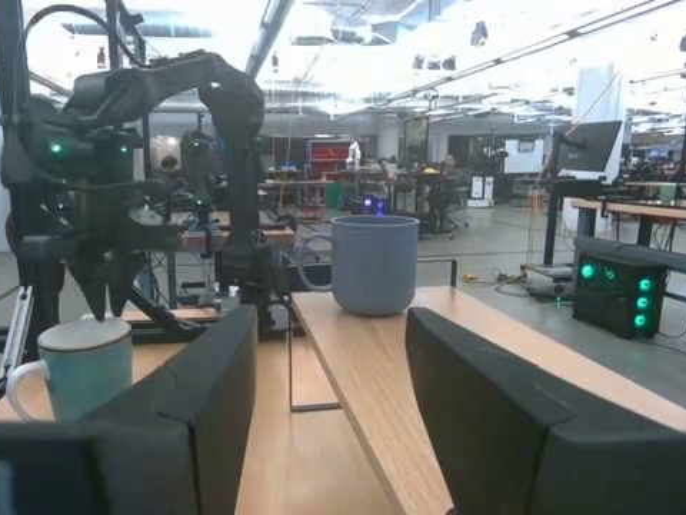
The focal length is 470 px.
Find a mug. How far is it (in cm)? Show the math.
Position in the image: (85, 345)
Edges: (15, 369), (130, 369)
Apparent span = 130 - 15 = 115 px
Real span ≈ 11.5 cm
Depth = focal length · real span / apparent span = 470 · 11.5 / 115 = 47.0 cm
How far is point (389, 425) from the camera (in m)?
0.27
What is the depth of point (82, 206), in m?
0.50
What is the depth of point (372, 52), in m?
5.34
